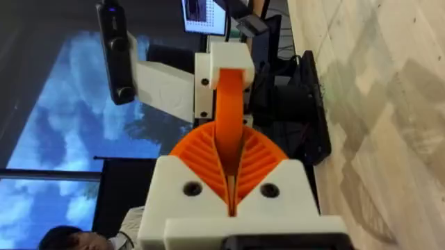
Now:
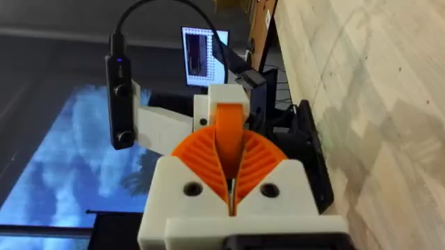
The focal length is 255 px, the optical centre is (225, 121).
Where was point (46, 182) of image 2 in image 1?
[52, 130]
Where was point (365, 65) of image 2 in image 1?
[377, 14]
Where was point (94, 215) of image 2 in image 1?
[101, 161]
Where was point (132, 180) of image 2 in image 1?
[135, 127]
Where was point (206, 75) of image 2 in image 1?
[205, 20]
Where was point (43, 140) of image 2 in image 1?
[43, 89]
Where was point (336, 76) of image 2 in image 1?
[345, 26]
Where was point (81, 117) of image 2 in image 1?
[78, 65]
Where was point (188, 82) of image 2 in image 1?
[187, 29]
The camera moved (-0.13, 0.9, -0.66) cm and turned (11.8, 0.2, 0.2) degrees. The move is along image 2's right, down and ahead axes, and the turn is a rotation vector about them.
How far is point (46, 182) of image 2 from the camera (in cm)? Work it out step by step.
In image 1: (52, 130)
Lens distortion: small
With the camera's turn undone = (52, 130) rotated by (-11.8, -0.2, -0.2) degrees = (46, 184)
Shift in y = 184 - 182 = 2 px, too small to triangulate
Depth by eye ≈ 191.3 cm
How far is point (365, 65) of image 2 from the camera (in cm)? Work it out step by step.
In image 1: (377, 14)
Lens distortion: small
With the camera's turn undone = (377, 14) rotated by (-11.8, -0.2, -0.2) degrees = (366, 71)
Shift in y = 71 - 65 = 6 px, too small to triangulate
Depth by eye ≈ 30.1 cm
